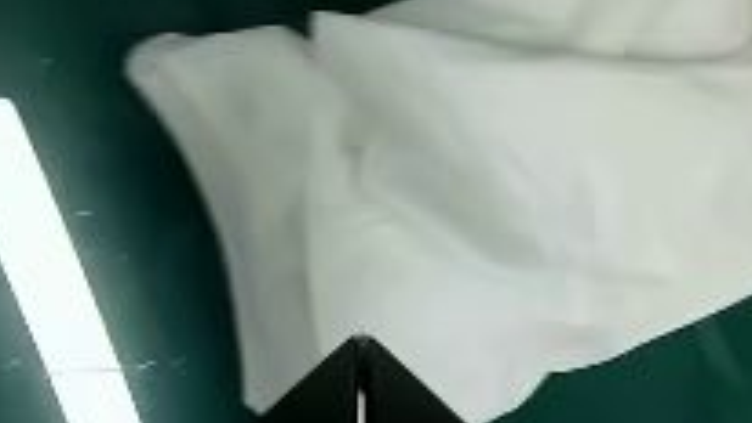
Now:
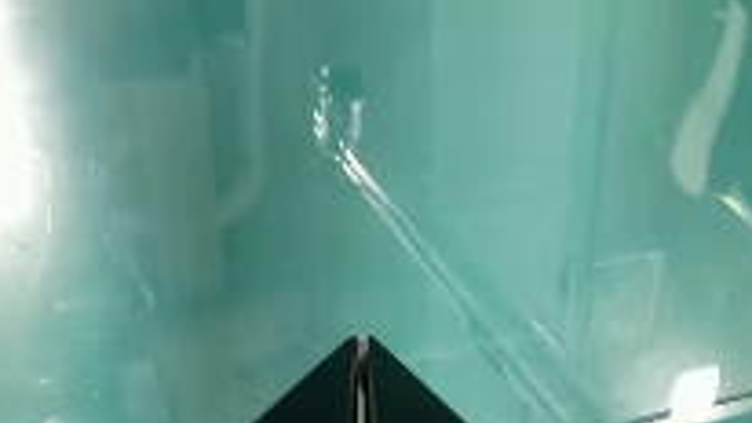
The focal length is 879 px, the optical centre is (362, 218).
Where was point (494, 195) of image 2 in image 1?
out of view
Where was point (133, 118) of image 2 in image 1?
out of view
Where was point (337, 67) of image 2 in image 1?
out of view
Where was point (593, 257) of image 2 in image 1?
out of view
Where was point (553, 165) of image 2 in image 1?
out of view
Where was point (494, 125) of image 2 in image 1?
out of view
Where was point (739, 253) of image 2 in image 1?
out of view
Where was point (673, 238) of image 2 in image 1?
out of view
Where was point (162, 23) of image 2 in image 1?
out of view
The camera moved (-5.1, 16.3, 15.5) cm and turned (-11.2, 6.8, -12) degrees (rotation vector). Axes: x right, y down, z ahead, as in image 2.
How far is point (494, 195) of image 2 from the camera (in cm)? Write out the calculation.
Match in image 1: out of view, so can't triangulate
Depth ≈ 33.7 cm
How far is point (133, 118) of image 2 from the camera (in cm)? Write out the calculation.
Match in image 1: out of view, so can't triangulate
Depth ≈ 28.6 cm
